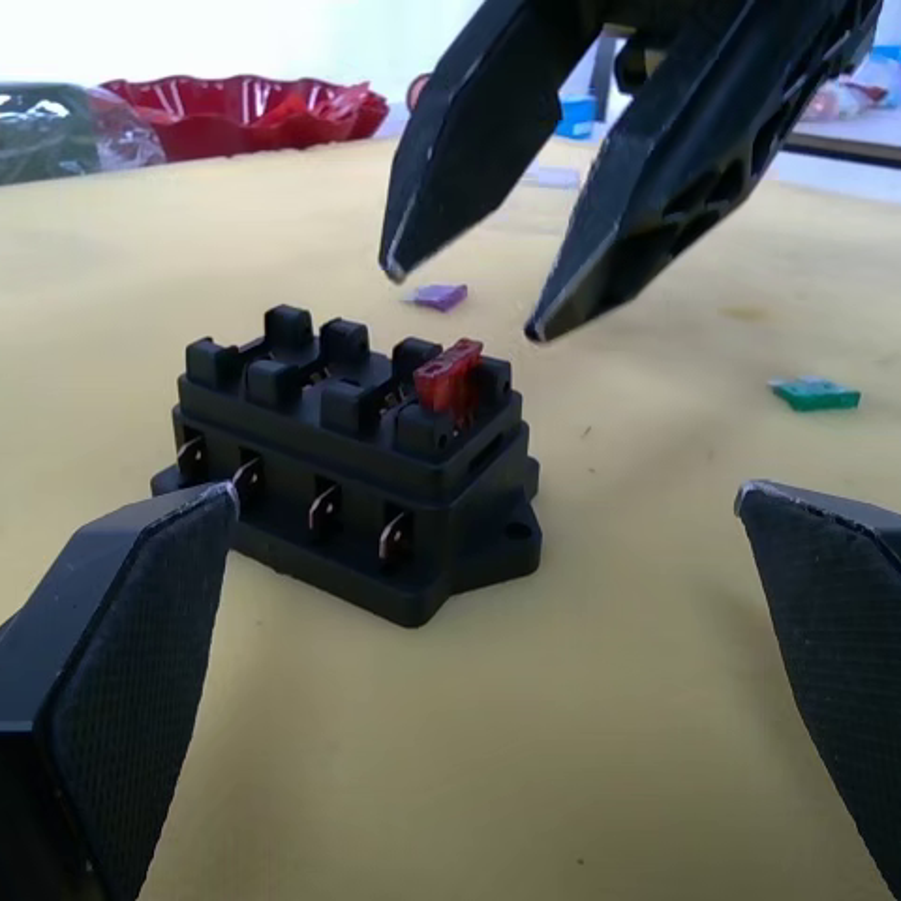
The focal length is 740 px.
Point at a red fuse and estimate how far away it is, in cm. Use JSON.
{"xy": [445, 376], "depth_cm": 12.7}
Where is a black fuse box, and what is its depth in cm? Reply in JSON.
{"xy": [387, 496], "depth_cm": 12.8}
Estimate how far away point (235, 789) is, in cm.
9.8
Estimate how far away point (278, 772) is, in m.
0.10
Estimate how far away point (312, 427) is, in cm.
13.5
